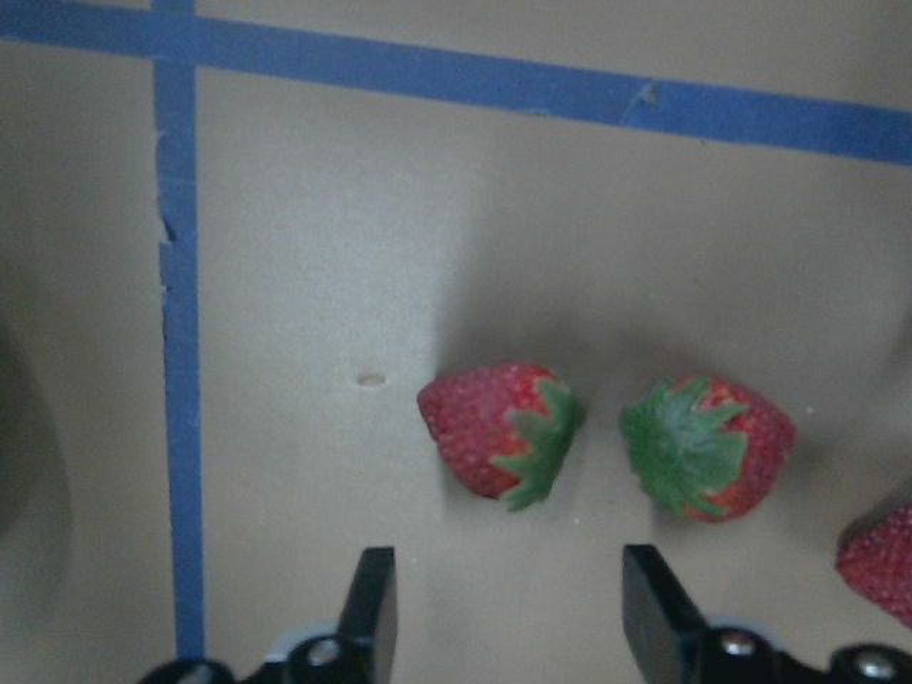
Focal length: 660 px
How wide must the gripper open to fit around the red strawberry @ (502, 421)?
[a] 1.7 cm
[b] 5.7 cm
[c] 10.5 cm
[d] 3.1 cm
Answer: [d] 3.1 cm
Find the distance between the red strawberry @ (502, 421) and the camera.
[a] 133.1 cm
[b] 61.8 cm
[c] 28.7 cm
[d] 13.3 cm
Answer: [d] 13.3 cm
